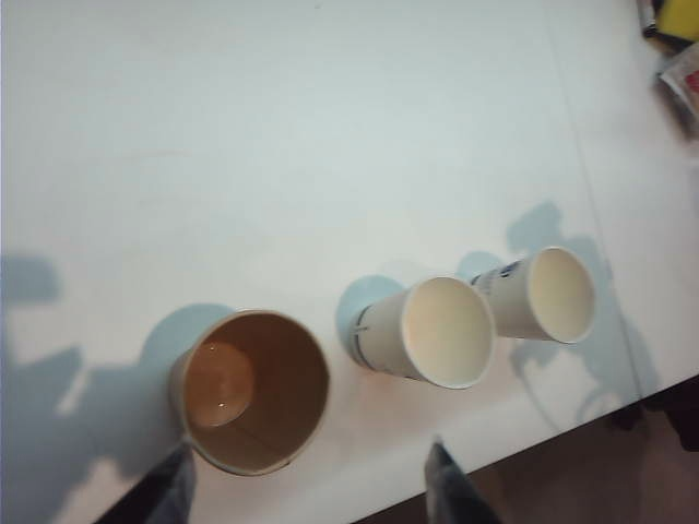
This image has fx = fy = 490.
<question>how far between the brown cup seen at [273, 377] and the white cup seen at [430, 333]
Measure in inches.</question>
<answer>4.1 in</answer>
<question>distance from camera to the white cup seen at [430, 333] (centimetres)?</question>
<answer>32.2 cm</answer>
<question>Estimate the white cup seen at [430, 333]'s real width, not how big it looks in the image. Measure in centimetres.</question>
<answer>6.5 cm</answer>
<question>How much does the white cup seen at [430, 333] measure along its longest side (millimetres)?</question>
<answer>93 mm</answer>
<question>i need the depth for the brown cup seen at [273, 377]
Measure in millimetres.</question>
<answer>307 mm</answer>
